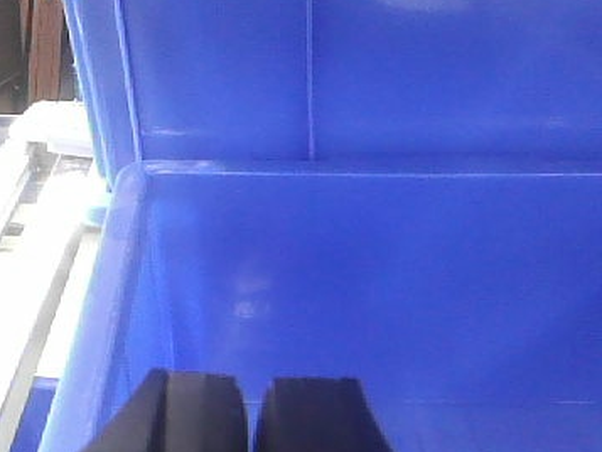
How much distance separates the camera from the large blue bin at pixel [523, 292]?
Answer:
48.9 centimeters
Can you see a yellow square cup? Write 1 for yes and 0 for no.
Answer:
0
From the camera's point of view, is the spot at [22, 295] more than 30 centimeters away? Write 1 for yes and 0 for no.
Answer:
1
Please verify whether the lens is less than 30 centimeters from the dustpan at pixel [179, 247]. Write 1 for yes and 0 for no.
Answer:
This photo doesn't show any dustpan.
